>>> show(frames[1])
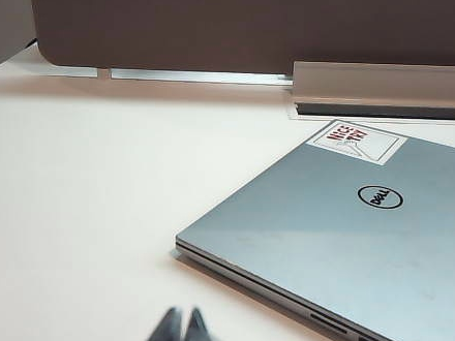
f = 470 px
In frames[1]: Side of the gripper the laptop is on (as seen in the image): right
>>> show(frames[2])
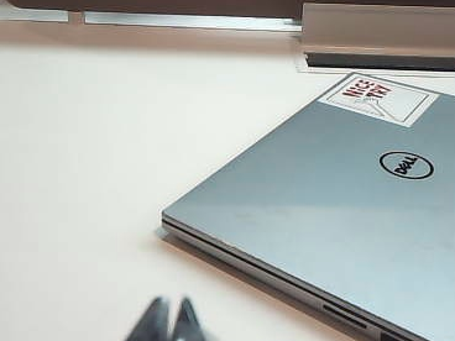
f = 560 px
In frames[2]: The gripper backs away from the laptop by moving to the left.
